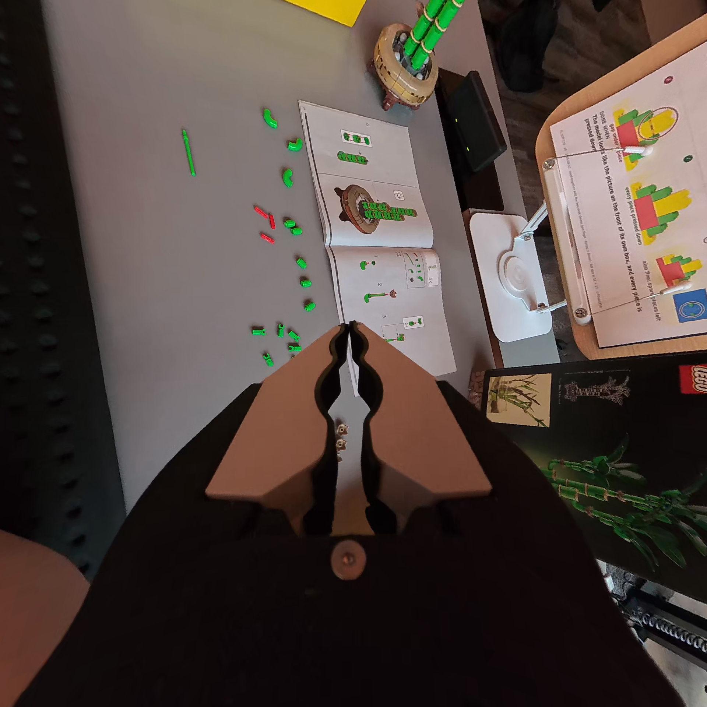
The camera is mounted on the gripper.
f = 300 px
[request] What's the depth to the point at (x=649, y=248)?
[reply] 328 mm or so.
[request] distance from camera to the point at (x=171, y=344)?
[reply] I'd estimate 289 mm.
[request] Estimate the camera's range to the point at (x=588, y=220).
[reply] Looks like 357 mm.
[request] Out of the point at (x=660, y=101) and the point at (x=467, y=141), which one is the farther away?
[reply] Probably the point at (x=467, y=141).
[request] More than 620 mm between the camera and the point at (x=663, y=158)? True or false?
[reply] false
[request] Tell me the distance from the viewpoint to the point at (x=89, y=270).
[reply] It's roughly 269 mm from the lens.
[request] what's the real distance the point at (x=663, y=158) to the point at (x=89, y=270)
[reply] 586 mm
